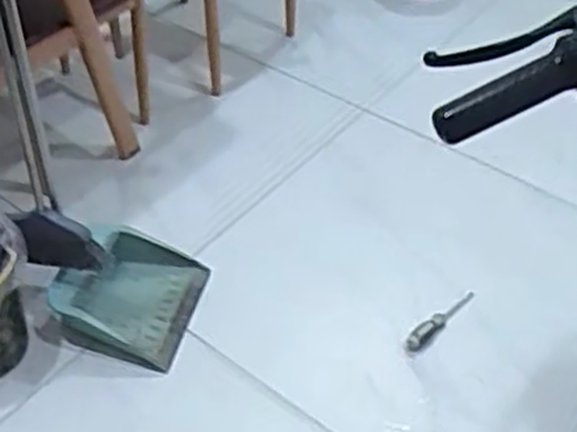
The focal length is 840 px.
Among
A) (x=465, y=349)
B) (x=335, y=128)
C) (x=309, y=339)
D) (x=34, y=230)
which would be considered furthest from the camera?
(x=335, y=128)

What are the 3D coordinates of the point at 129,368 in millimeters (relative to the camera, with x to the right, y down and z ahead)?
(-304, 291, 1597)

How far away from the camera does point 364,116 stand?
2111mm

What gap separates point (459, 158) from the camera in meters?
2.036

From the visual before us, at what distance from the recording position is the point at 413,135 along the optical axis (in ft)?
6.748

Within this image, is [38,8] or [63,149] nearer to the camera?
[38,8]

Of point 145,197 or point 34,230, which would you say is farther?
point 145,197

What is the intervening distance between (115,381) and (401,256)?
71.7 centimetres

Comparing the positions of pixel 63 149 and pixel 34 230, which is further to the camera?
pixel 63 149

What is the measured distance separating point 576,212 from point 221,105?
0.848m

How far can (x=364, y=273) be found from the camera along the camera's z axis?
6.325 feet

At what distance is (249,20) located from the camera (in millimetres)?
2328

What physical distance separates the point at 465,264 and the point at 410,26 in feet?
2.401

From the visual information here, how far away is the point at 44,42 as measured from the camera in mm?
1601

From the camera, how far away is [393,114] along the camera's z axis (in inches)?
82.25

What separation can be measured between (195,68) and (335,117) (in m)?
0.382

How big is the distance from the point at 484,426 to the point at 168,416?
1.863 feet

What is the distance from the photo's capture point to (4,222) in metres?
1.452

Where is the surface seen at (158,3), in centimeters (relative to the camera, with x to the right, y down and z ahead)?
(-35.8, -58.8, 227.0)

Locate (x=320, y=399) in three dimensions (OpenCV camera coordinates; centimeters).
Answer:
(6.0, 36.5, 171.7)

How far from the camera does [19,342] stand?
1.509 meters

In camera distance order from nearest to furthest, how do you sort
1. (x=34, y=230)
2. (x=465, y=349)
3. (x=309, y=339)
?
(x=34, y=230)
(x=465, y=349)
(x=309, y=339)

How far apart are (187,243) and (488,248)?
0.666 metres
